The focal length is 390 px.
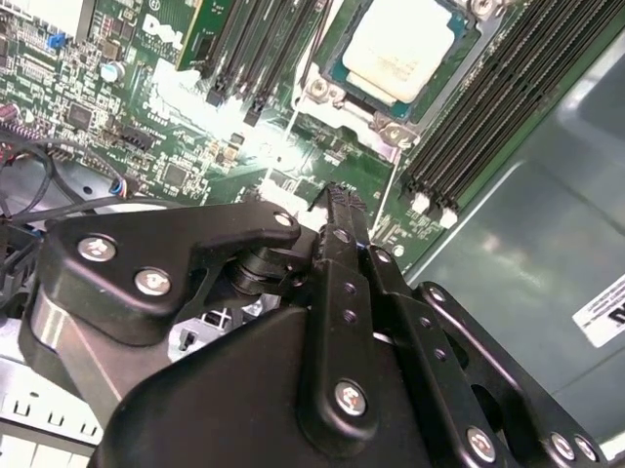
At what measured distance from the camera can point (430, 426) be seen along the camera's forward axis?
0.07 meters

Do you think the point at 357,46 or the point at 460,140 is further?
the point at 460,140

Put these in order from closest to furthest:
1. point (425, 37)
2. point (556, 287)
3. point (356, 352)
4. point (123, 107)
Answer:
point (356, 352), point (556, 287), point (425, 37), point (123, 107)

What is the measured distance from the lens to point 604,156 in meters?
0.17

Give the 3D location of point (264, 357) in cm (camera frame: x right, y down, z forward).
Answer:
(-0.8, 2.3, 7.0)

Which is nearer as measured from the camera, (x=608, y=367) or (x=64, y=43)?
(x=608, y=367)

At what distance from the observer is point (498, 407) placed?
96mm

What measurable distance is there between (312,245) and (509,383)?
0.07m

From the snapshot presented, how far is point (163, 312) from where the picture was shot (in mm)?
66

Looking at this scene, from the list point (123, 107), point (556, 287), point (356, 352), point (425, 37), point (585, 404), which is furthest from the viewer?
point (123, 107)

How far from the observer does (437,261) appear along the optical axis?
9.59 inches

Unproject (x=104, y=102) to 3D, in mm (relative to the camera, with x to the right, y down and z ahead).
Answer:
(-111, -70, 207)

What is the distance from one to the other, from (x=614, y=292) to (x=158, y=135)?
22.3 centimetres

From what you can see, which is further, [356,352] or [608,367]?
[608,367]

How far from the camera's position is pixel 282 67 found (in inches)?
7.71

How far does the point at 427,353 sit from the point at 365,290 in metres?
0.02

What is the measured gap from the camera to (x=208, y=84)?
0.641 feet

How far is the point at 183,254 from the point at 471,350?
0.08 m

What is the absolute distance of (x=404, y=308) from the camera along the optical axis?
0.317ft

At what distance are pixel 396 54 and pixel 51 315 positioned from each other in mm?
178

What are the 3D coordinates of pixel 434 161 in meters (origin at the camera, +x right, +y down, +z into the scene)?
(0.070, -0.040, 0.220)

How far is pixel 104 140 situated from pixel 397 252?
0.623 feet

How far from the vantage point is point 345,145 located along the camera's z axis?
21.8 centimetres
